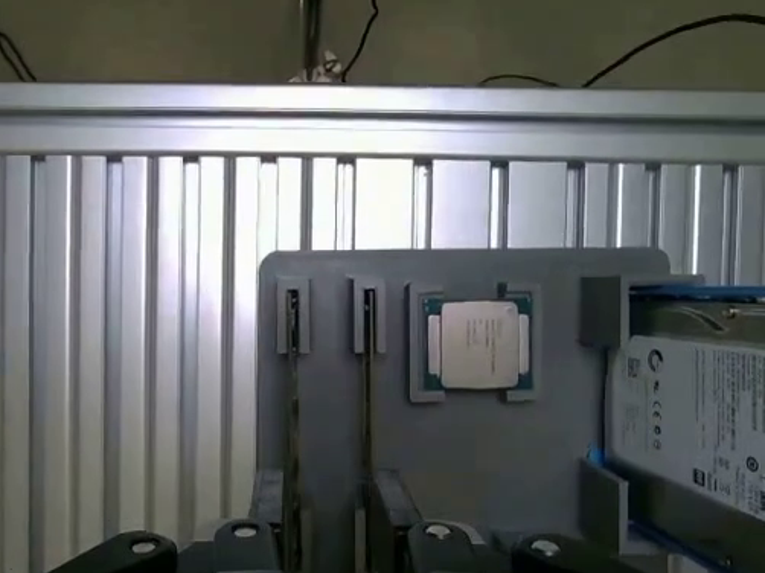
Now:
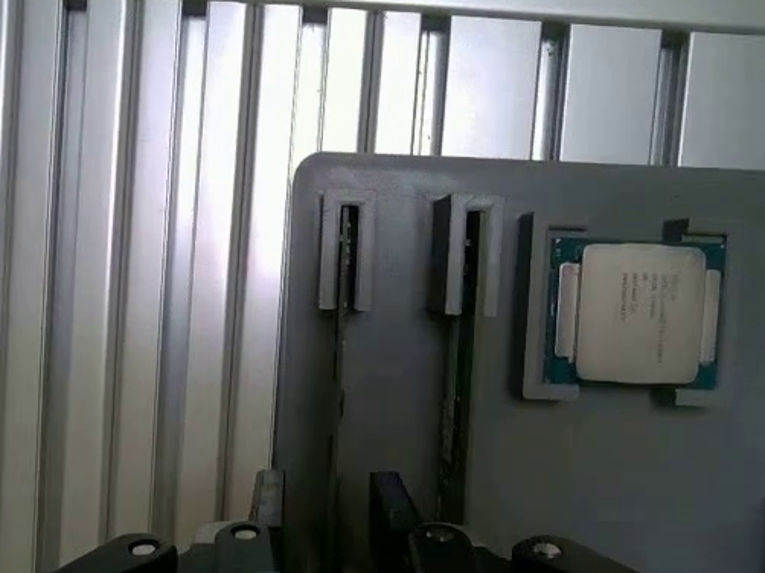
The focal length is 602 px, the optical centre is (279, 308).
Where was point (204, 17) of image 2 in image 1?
[198, 167]
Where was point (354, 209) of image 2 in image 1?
[295, 291]
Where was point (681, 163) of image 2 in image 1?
[508, 245]
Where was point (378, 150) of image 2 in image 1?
[313, 246]
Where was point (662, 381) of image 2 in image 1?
[496, 386]
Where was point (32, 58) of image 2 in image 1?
[87, 198]
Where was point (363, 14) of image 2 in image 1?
[299, 160]
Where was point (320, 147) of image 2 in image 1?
[277, 244]
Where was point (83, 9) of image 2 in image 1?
[118, 165]
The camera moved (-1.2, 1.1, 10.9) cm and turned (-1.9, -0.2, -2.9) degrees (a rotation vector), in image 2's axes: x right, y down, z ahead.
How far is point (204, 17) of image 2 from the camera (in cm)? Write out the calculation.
In image 1: (198, 167)
Lens distortion: small
Without the rotation = (198, 167) rotated by (1.9, 0.2, 2.9) degrees = (207, 142)
Disparity in y = 142 − 17 = 125 px
Pixels from centre = 142 − 308 = -166 px
Depth = (focal length × move down − pixels from centre × move ahead) / disparity = (602 × 1.1 − (-166) × 10.9) / 125 = (662.2 − (-1809.4)) / 125 = 2471.6 / 125 = 19.8 cm
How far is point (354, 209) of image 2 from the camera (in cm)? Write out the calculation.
In image 1: (295, 291)
Lens distortion: small
Without the rotation = (295, 291) rotated by (1.9, 0.2, 2.9) degrees = (298, 272)
Disparity in y = 272 − 209 = 63 px
Pixels from centre = 272 − 308 = -36 px
Depth = (focal length × move down − pixels from centre × move ahead) / disparity = (602 × 1.1 − (-36) × 10.9) / 63 = (662.2 − (-392.4)) / 63 = 1054.6 / 63 = 16.7 cm
